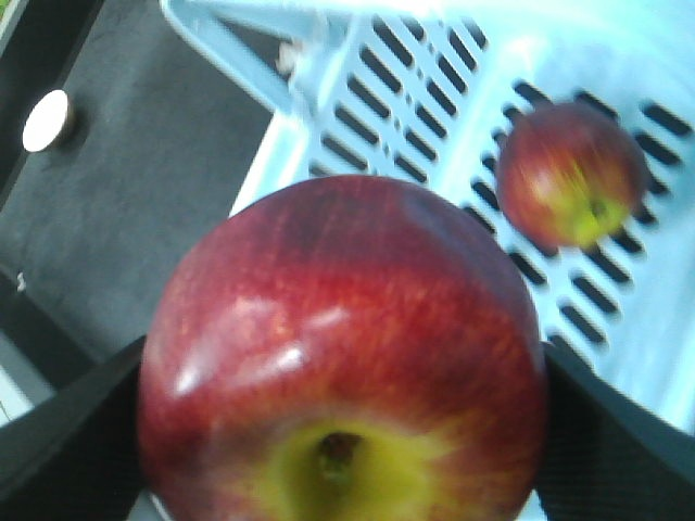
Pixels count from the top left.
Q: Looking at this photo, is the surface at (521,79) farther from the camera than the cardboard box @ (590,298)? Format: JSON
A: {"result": null}
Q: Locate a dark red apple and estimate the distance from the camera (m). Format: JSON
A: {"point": [342, 357], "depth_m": 0.080}
